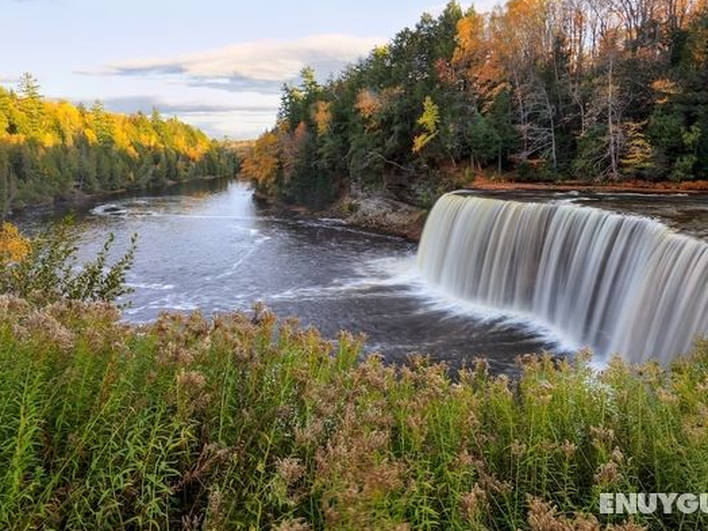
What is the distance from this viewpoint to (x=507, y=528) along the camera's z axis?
3.57m

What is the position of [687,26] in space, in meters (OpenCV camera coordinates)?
(19.76, -14.19, 32.61)

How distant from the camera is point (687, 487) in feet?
11.5

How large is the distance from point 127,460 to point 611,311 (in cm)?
1426

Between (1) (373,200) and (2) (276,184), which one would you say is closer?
(1) (373,200)

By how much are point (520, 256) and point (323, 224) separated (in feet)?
75.9

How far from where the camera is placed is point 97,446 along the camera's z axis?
127 inches

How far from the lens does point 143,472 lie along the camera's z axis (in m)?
3.04

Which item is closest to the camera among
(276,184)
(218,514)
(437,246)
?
(218,514)

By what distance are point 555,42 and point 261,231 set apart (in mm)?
23953

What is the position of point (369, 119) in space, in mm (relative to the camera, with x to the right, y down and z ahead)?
(1261, -11772, 44538)

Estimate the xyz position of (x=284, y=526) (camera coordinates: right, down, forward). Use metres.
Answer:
(-0.31, 1.15, 2.44)

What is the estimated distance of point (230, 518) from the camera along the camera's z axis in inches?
125

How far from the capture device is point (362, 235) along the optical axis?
119ft

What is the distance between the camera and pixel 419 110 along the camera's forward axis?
4017cm

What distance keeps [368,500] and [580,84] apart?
35355 millimetres

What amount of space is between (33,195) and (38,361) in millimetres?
70111

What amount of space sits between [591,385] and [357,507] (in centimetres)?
277

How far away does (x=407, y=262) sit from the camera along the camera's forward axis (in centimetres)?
2853

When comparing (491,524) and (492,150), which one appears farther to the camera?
(492,150)

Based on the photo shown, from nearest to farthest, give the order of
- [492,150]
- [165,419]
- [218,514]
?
1. [218,514]
2. [165,419]
3. [492,150]

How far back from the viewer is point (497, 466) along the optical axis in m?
3.95

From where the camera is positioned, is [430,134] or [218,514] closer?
[218,514]
